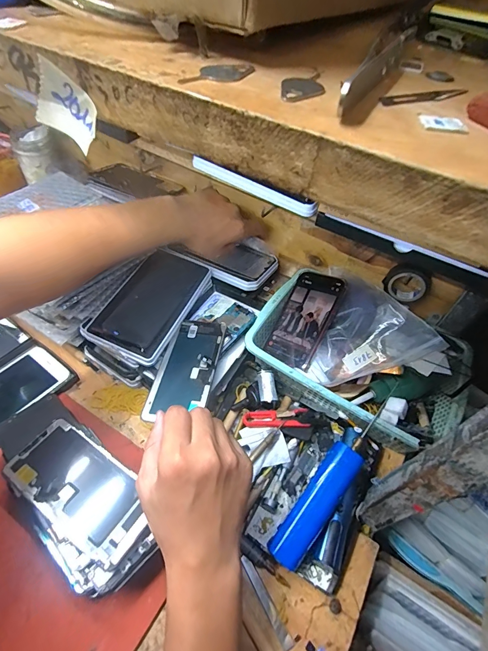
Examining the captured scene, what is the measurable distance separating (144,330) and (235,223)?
0.19m

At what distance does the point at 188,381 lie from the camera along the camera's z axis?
42.4cm

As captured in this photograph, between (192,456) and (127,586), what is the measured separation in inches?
7.02

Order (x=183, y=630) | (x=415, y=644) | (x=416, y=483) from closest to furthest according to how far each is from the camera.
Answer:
(x=183, y=630) → (x=416, y=483) → (x=415, y=644)

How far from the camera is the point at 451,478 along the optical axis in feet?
0.87

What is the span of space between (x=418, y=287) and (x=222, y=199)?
0.29 m

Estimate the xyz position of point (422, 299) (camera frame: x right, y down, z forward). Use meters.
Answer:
(0.249, -0.036, 0.481)

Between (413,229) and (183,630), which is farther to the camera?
(183,630)

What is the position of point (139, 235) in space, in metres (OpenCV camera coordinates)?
(-0.118, -0.101, 0.389)

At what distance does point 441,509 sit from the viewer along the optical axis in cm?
49.7

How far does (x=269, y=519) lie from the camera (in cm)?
38.6

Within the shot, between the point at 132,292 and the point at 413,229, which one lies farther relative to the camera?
the point at 132,292

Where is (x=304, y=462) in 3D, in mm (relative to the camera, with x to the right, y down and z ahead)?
(76, 170, 428)

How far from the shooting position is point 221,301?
0.52 m

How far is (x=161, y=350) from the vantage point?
1.468 feet

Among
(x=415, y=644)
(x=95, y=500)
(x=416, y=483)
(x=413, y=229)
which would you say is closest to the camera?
(x=413, y=229)

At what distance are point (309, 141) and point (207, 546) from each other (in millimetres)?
283

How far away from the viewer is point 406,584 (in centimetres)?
43.4

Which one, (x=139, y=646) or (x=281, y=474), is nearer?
(x=139, y=646)

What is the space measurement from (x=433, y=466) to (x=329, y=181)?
262 mm

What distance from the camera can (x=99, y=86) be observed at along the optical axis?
11.8cm

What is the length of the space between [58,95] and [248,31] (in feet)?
0.24

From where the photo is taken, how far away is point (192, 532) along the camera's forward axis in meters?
0.26
